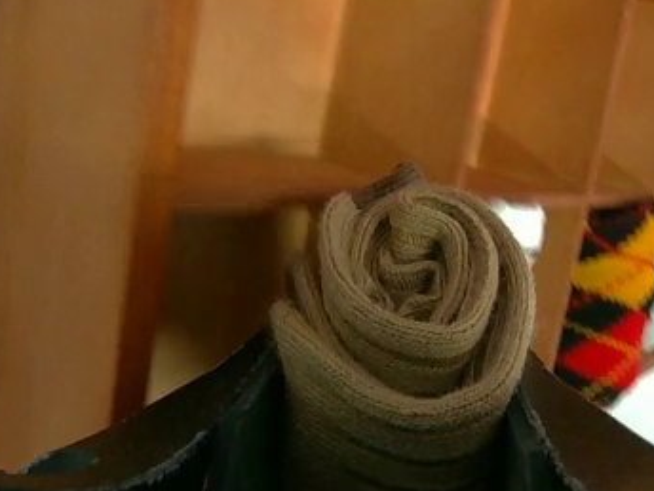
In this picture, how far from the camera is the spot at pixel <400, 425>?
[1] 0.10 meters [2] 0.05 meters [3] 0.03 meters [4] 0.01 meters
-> [1]
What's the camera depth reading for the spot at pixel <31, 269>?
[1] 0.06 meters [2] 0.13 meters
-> [2]
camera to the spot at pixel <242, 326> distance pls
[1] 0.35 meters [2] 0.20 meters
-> [2]
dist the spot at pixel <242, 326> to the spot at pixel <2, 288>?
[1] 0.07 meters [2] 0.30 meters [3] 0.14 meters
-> [1]
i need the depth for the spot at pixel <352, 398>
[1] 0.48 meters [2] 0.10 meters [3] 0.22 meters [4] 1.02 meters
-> [2]
